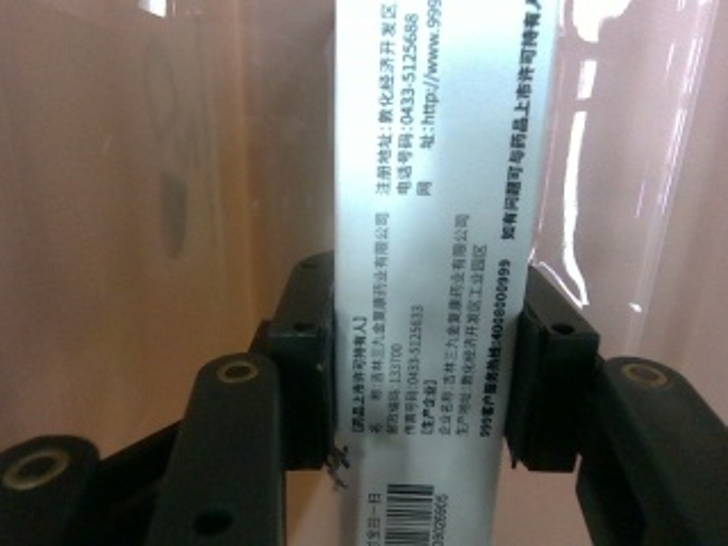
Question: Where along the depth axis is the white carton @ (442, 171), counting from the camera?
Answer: 73 millimetres.

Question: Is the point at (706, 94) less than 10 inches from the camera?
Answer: Yes.

